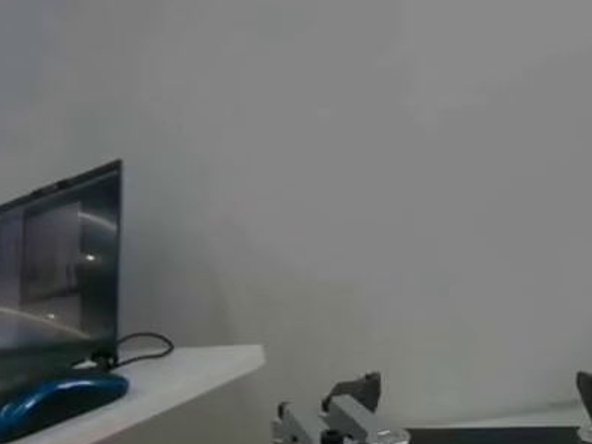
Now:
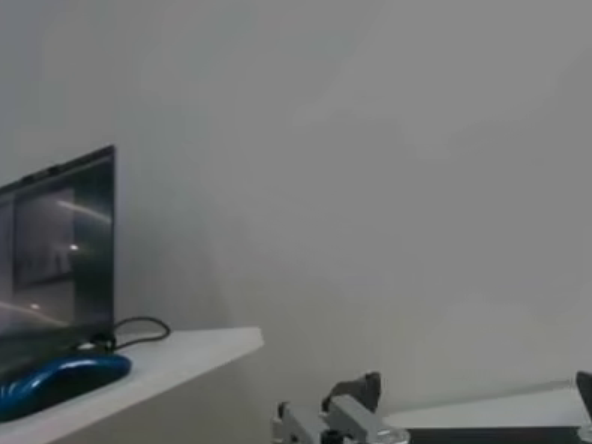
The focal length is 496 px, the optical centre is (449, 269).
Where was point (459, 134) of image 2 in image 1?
[468, 147]
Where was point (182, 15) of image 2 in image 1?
[191, 30]
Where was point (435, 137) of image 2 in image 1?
[443, 150]
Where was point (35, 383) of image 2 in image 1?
[29, 404]
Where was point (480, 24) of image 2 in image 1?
[489, 37]
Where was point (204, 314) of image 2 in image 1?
[210, 328]
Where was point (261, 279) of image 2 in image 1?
[267, 293]
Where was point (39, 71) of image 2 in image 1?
[52, 85]
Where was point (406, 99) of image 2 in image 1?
[415, 112]
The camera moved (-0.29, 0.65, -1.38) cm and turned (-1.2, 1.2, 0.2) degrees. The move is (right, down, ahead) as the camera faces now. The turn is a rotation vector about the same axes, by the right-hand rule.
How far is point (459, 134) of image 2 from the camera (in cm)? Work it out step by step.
Match in image 1: (468, 147)
Lens distortion: small
Without the rotation = (468, 147) rotated by (1.2, -1.2, -0.2) degrees = (457, 136)
Parallax in x = 457 - 459 = -2 px, too small to triangulate
Depth by eye ≈ 67.6 cm
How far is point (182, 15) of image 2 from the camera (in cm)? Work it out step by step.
Match in image 1: (191, 30)
Lens distortion: small
Without the rotation = (191, 30) rotated by (1.2, -1.2, -0.2) degrees = (174, 15)
Parallax in x = 174 - 182 = -8 px, too small to triangulate
Depth by eye ≈ 71.8 cm
